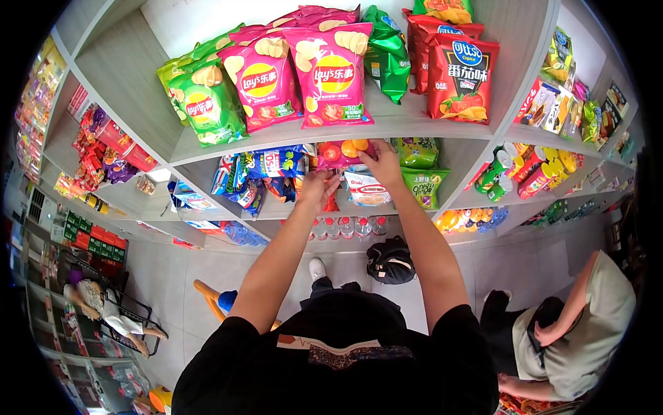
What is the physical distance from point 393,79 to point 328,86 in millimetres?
157

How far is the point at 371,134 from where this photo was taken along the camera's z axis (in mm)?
373

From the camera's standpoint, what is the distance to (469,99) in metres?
0.288

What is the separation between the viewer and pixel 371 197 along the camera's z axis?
67.5 cm

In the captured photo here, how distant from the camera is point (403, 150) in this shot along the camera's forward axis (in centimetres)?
63.2

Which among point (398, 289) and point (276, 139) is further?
point (398, 289)

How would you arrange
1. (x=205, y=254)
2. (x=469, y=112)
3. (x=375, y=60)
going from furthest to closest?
(x=205, y=254) > (x=375, y=60) > (x=469, y=112)

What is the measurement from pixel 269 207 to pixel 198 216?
15.82 inches

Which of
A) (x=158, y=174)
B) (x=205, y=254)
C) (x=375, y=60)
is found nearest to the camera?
(x=375, y=60)

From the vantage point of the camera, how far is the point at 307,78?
1.001 ft

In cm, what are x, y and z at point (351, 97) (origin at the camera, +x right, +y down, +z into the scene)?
(3.8, -16.9, 31.7)

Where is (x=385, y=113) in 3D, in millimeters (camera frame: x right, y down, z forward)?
(112, -173, 385)

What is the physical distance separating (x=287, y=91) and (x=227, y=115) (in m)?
0.123

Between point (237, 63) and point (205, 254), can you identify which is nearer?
point (237, 63)

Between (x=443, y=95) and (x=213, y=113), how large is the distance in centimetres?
42.0

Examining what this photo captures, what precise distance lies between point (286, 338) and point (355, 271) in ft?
3.954

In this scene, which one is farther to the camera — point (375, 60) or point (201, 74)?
point (375, 60)

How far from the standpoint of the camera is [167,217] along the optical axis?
2.870 ft

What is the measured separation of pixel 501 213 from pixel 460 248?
40.1 cm

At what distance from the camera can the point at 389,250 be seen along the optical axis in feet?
3.526

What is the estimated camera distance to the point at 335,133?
37.7cm

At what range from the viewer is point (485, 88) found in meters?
0.259

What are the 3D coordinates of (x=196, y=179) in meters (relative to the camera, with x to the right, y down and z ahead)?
(-0.400, -0.064, 0.551)
